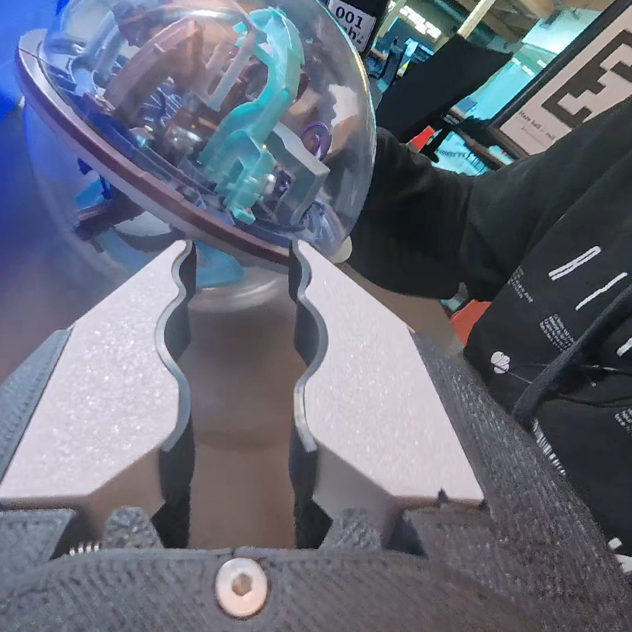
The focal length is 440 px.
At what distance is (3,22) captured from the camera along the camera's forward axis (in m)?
0.17

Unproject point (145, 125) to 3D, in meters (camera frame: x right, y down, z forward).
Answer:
(-0.055, -0.062, 0.130)

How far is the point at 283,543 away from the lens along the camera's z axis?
0.18 metres

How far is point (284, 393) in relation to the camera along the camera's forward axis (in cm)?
24.2

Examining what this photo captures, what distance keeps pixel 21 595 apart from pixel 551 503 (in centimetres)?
7.0

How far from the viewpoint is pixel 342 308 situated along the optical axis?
0.10 meters

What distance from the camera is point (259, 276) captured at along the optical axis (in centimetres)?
16.0

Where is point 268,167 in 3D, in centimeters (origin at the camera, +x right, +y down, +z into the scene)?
(-1.7, -5.1, 14.5)

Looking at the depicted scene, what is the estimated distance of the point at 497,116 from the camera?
894 mm

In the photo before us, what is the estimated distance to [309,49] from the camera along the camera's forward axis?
0.532 ft

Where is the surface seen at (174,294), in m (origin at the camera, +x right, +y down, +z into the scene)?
(-0.035, -0.006, 0.101)

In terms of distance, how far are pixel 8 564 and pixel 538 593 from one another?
6.5cm

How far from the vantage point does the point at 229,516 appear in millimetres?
174

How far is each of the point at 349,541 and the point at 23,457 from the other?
5.0 centimetres

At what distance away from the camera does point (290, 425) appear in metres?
0.23
